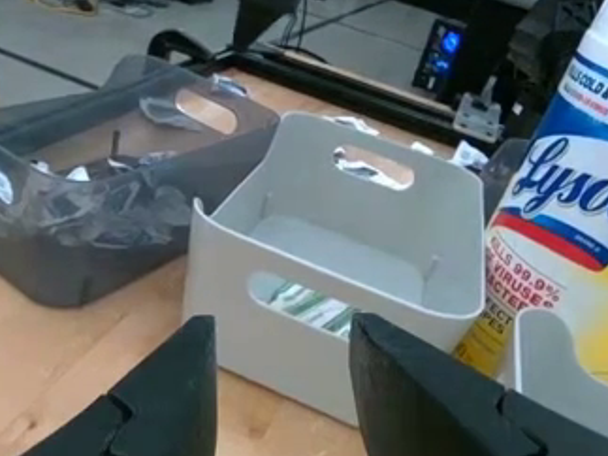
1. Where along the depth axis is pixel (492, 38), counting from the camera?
Its depth is about 1.049 m.
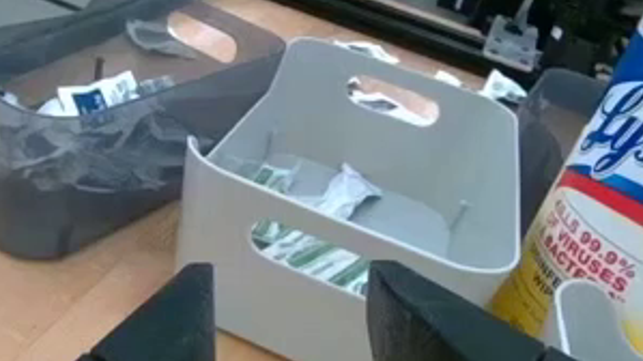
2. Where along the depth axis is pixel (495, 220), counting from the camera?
Its depth is about 0.349 m.
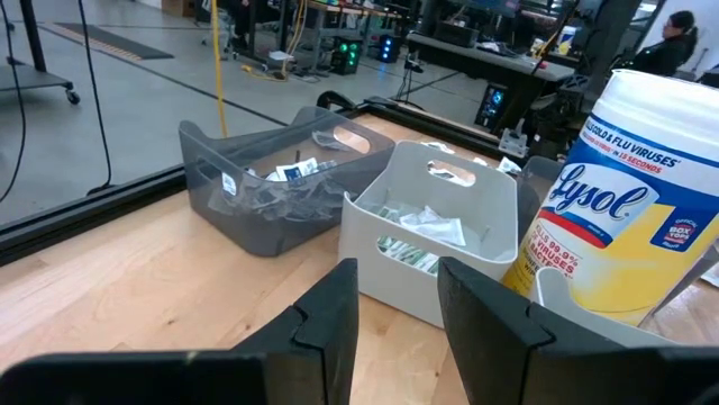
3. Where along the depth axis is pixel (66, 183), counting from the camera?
Its depth is about 1.568 m.
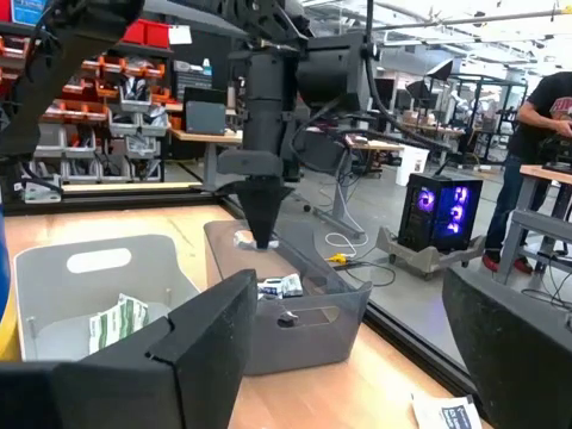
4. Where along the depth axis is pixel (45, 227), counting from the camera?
Its depth is about 0.623 m.
